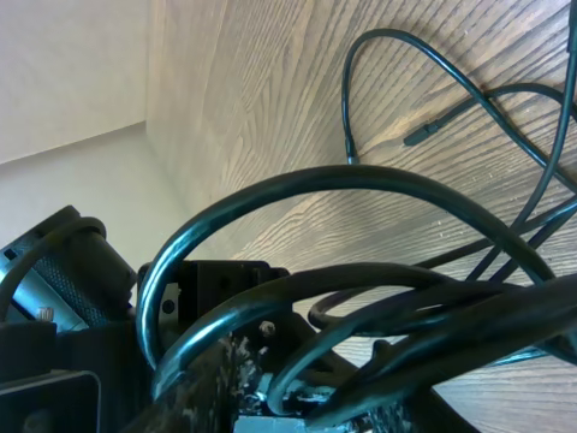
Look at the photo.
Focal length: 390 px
Input: How much further from the camera does the spot at (473,152) appear to be than the spot at (72,338) (m)? Round it.
Output: 0.11 m
Input: How much further from the camera does the spot at (131,187) appear to be than the spot at (345,148) (m)? Round it.
Output: 0.58 m
Input: How much further from the camera does the spot at (198,146) appear to be than the spot at (564,87) (m)? Round it.
Output: 0.49 m
